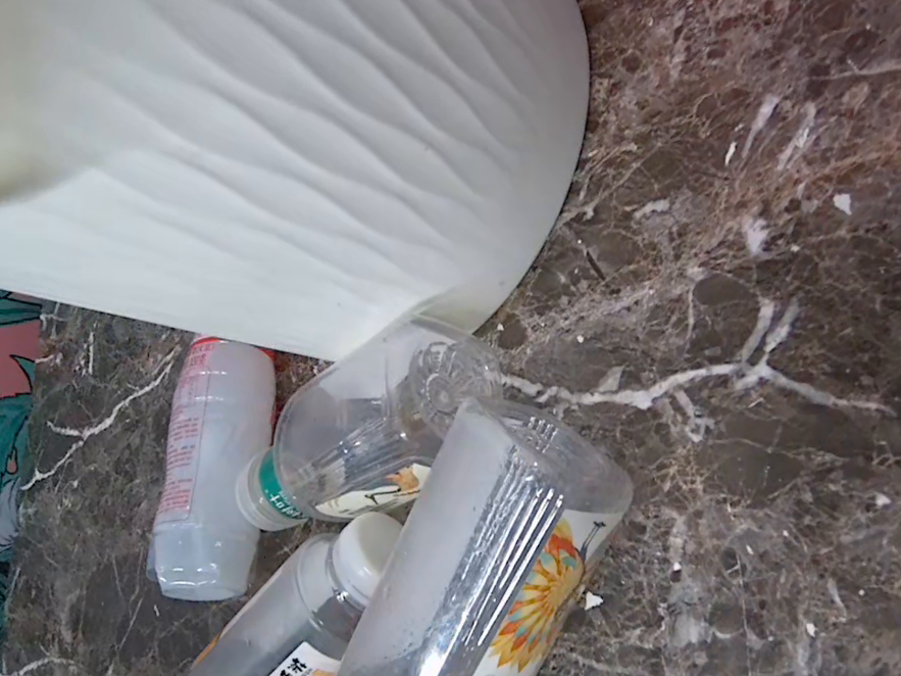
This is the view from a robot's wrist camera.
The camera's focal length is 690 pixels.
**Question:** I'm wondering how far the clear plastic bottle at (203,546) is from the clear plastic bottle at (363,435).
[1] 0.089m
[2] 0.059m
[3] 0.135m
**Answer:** 3

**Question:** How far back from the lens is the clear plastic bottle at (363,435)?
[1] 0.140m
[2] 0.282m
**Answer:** 2

